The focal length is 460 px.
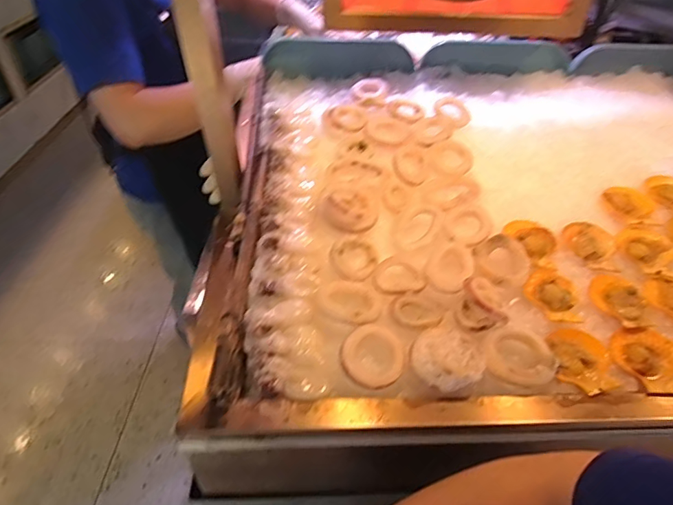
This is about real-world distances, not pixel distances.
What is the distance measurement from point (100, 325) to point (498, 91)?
1.897 meters

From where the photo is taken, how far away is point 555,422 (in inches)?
16.27

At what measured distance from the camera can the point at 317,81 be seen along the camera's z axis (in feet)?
2.440

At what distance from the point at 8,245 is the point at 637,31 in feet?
8.052

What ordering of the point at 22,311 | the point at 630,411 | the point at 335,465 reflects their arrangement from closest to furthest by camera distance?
the point at 630,411 → the point at 335,465 → the point at 22,311

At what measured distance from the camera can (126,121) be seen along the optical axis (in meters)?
0.830

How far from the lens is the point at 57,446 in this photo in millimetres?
1514

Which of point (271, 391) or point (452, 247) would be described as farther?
point (452, 247)

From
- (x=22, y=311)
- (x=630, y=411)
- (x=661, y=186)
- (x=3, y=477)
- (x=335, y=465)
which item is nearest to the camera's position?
(x=630, y=411)

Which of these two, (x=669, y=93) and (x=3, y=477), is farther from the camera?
(x=3, y=477)

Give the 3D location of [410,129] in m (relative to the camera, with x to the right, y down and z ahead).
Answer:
(0.105, -0.173, 0.646)

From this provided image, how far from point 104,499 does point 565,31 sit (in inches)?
63.02

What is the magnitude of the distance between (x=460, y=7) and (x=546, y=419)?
19.63 inches

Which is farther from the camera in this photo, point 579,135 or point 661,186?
point 579,135

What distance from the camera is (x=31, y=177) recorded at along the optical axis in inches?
89.44

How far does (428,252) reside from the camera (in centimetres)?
52.2

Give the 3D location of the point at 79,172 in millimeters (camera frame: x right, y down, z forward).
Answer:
(-1355, -423, 2481)

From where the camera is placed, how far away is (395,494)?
0.509 meters

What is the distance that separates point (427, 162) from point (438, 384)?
0.314 meters

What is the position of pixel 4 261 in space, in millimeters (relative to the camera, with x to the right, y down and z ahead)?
(-1462, 38, 2079)

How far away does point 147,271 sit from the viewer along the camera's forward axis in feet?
7.144

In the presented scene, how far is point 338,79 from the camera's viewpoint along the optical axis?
0.743 metres

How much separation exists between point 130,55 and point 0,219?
1686 millimetres
